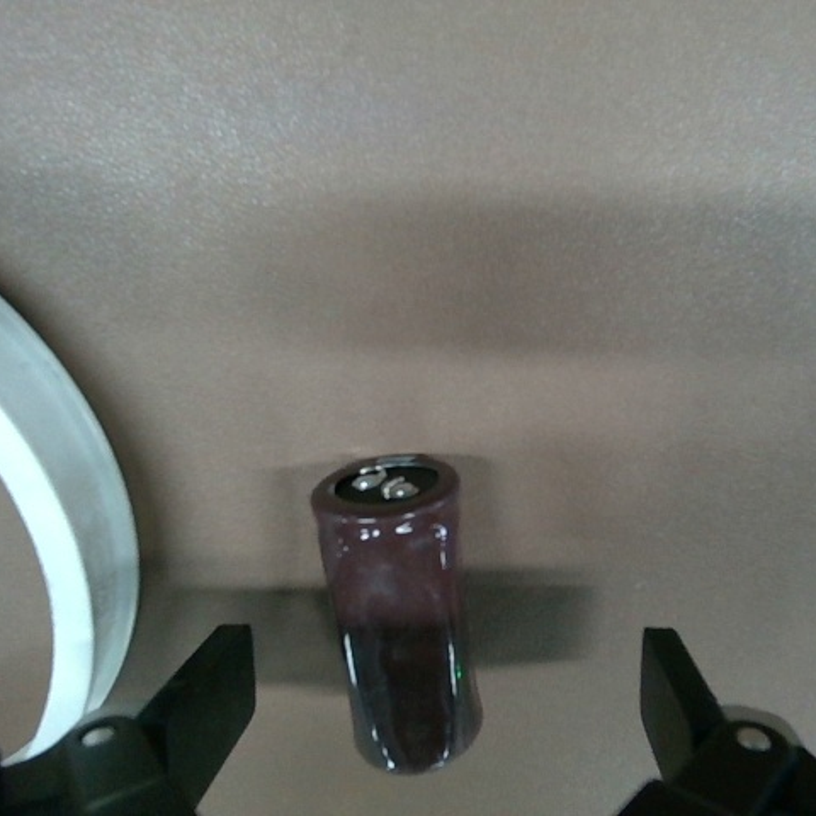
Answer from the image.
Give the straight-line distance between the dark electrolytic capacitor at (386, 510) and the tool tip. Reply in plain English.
Straight-line range from the fingertips to the dark electrolytic capacitor at (386, 510): 6.1 centimeters.
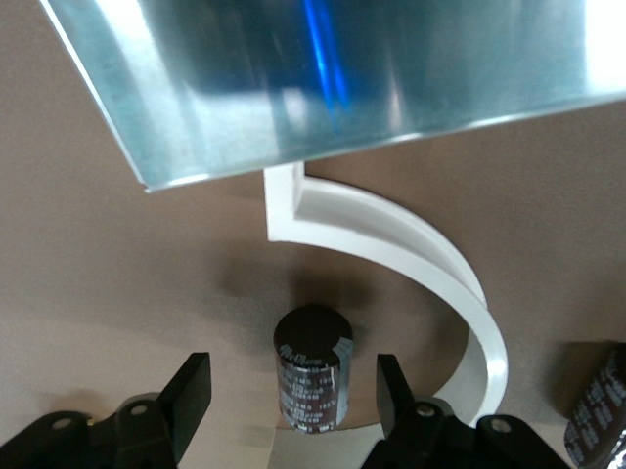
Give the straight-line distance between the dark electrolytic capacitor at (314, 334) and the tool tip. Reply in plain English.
Straight-line range from the fingertips to the dark electrolytic capacitor at (314, 334): 3.6 centimeters.
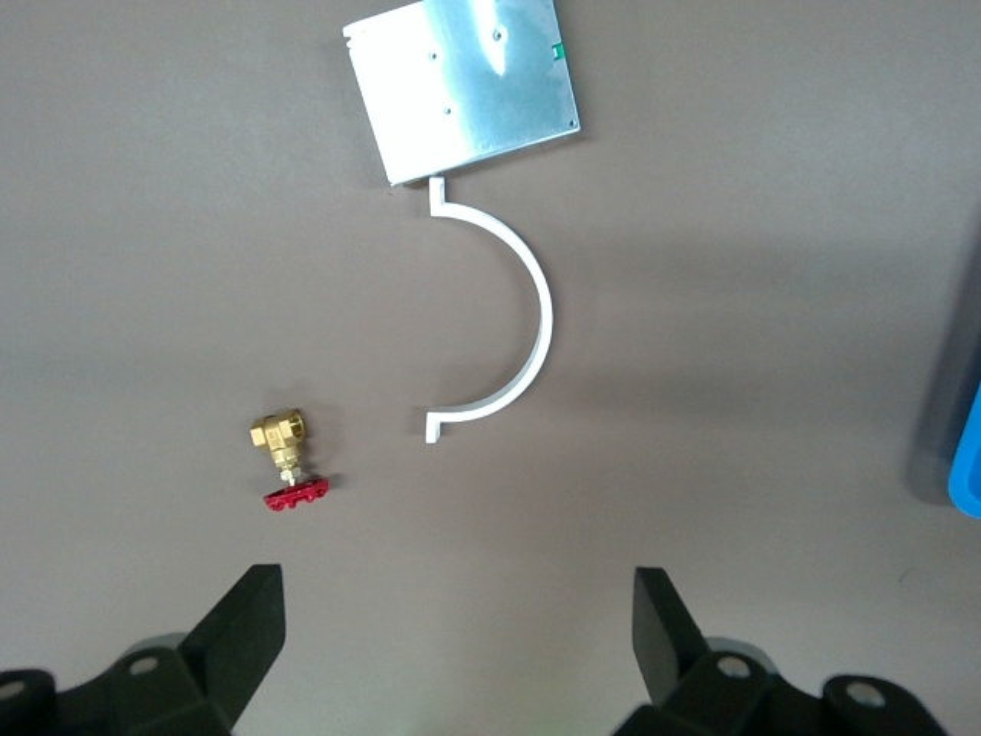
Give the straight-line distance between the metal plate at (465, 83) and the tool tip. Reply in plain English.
Straight-line range from the fingertips to the metal plate at (465, 83): 32.5 centimeters.
